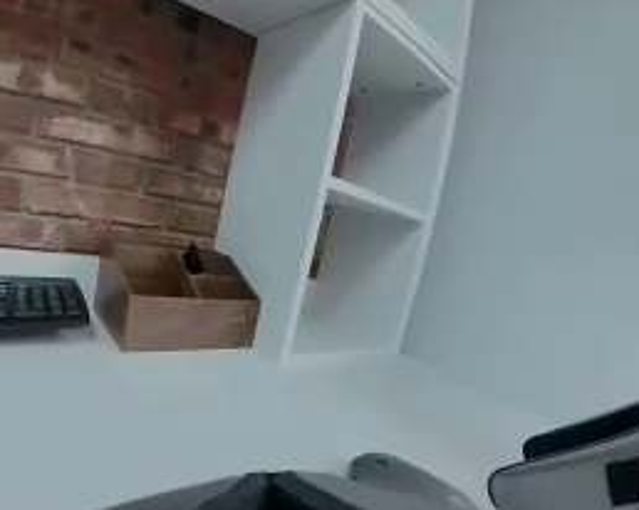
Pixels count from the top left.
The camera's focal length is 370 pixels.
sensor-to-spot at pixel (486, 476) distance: 33.1 cm
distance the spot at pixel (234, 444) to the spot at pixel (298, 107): 44.1 cm
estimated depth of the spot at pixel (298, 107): 52.0 cm
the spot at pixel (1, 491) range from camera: 14.9 cm
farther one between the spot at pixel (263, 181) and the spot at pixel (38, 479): the spot at pixel (263, 181)
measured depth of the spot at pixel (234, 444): 28.6 cm
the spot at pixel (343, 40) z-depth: 47.2 cm
